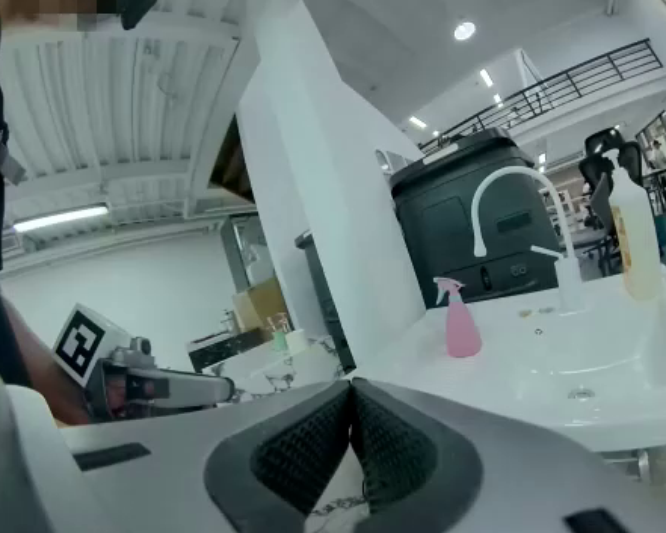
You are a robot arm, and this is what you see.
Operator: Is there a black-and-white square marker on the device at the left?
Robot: Yes, there is a black-and-white square marker on it.
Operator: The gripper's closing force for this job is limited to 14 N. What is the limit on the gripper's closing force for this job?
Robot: 14 N
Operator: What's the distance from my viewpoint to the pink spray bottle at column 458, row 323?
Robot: 50.9 centimetres
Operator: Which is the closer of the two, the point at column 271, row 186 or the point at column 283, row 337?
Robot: the point at column 283, row 337
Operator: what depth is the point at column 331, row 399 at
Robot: 9.3 centimetres
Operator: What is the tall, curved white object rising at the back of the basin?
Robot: It is a faucet.
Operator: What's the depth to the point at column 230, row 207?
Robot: 365.7 centimetres
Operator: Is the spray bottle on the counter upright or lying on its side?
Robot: The spray bottle is standing upright.
